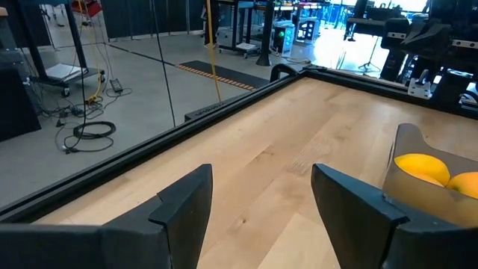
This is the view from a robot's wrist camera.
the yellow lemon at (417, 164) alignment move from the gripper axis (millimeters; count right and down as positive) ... [+209, +78]
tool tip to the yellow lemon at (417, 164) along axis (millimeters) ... 173
